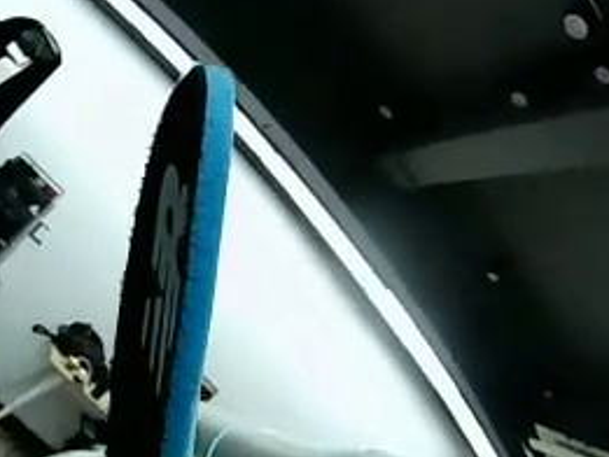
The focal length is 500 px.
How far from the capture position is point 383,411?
386.0cm

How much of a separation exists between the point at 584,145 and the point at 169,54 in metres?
2.388

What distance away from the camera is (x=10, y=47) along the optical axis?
2023 mm

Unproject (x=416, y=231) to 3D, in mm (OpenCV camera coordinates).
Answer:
(830, 13, 3581)

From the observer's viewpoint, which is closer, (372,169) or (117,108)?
(117,108)

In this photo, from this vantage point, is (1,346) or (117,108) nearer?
(1,346)

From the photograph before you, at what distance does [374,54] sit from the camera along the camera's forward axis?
296.5 cm

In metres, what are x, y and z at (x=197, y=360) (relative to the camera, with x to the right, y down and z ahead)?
(-0.021, 0.027, 0.096)

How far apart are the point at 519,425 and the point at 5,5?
535.8 cm

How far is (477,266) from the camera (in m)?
3.799

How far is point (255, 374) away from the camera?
335.0 cm

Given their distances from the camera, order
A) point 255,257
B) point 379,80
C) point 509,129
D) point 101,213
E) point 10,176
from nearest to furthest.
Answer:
point 509,129
point 10,176
point 101,213
point 379,80
point 255,257

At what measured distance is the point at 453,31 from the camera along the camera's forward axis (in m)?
2.385

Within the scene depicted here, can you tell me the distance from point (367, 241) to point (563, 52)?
1.836 m

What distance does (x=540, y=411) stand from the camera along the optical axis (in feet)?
12.876

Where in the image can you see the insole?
[178, 320]

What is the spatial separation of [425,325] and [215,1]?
2.644 m

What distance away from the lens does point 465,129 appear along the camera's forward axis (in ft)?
8.378
